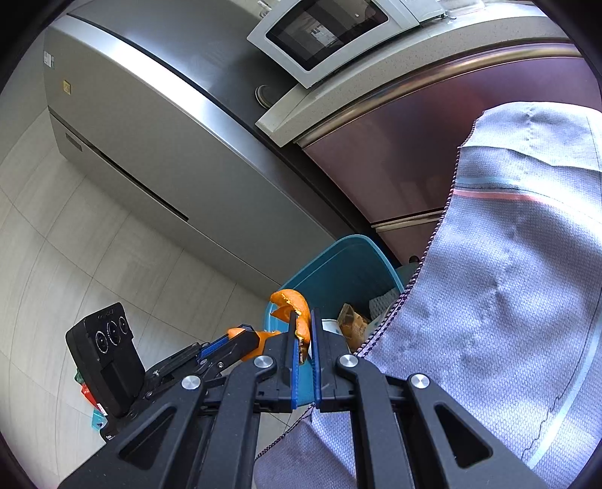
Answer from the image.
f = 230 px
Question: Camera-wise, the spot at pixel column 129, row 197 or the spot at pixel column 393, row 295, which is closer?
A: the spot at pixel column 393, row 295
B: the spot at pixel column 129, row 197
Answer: A

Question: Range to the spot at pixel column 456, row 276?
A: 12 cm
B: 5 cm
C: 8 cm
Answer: A

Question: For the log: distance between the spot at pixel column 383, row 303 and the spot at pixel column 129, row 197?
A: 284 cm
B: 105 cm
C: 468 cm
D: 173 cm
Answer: B

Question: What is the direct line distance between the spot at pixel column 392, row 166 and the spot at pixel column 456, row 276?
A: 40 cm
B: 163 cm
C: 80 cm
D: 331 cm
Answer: A

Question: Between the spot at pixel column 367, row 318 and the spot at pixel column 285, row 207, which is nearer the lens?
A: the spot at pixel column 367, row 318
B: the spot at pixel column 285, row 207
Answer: A

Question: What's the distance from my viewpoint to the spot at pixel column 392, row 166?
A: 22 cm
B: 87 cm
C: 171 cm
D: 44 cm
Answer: D

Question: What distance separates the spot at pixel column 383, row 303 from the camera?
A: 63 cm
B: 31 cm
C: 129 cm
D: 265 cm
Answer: B

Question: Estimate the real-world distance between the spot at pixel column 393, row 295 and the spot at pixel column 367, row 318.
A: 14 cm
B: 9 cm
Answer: B

